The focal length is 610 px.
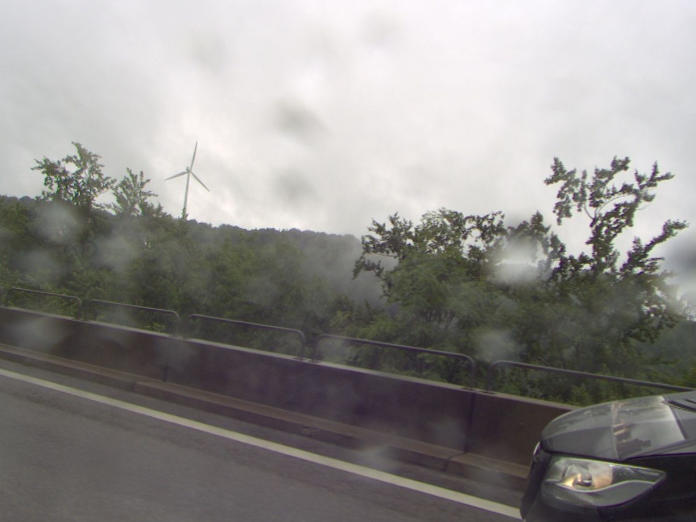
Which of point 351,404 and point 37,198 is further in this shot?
point 37,198

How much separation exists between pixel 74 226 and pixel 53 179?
2.02 m

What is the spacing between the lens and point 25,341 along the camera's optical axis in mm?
11406

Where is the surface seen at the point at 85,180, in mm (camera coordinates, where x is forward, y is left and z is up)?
(25042, 10837, 3172)

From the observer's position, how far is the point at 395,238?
1819cm

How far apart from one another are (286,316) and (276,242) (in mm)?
2655

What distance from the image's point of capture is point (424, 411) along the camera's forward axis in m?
7.46

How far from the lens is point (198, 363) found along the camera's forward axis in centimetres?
930

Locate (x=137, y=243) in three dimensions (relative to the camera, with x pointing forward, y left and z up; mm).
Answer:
(23540, 8193, 634)

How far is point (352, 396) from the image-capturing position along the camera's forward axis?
26.0 feet

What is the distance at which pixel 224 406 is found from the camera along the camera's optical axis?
813 centimetres

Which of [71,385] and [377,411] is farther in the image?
[71,385]

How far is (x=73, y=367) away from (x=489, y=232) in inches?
491

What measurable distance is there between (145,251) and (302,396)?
1684 cm

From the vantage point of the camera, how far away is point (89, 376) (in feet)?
31.1

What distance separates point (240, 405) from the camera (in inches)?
336

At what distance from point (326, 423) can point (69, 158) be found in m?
20.9

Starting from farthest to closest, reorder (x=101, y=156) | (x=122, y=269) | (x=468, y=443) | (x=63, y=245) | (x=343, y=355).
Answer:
(x=101, y=156) > (x=63, y=245) > (x=122, y=269) > (x=343, y=355) > (x=468, y=443)

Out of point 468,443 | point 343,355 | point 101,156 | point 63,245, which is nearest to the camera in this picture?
point 468,443

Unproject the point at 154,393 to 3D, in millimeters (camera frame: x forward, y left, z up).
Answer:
(8779, 2855, -1874)

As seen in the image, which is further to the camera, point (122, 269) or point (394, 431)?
point (122, 269)

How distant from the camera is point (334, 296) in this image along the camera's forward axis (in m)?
18.3

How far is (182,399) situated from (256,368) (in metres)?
1.13
